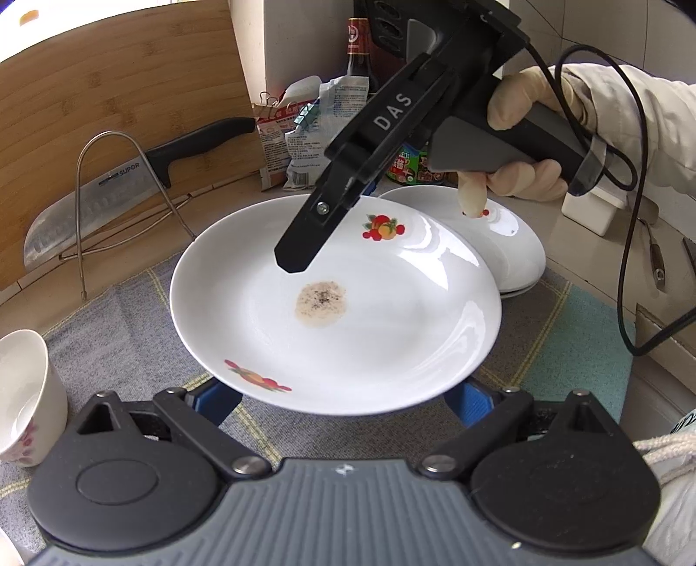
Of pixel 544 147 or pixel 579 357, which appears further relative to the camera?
pixel 579 357

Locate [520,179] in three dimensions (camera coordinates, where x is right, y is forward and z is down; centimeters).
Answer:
(9.6, 15.2, -6.2)

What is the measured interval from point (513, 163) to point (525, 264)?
16.0 cm

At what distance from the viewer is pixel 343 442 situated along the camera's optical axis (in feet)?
0.589

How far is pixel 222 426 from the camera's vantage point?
0.182 metres

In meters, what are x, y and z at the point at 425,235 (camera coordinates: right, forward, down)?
(0.051, 0.198, -0.036)

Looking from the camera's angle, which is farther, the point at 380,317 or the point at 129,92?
the point at 129,92

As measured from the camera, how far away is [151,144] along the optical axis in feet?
0.885

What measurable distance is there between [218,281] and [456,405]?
0.433 feet

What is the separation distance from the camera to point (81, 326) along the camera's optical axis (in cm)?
23.0

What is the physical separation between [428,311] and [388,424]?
0.249 feet

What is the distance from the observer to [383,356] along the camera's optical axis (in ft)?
0.508

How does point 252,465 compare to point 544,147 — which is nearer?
point 252,465

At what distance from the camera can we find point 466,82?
122 millimetres

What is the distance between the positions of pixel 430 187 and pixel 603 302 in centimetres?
23.8

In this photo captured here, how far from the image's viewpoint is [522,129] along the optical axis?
5.57 inches

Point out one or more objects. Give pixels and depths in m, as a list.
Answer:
- grey woven mat (131,331): 0.231 m

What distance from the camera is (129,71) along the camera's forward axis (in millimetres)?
226
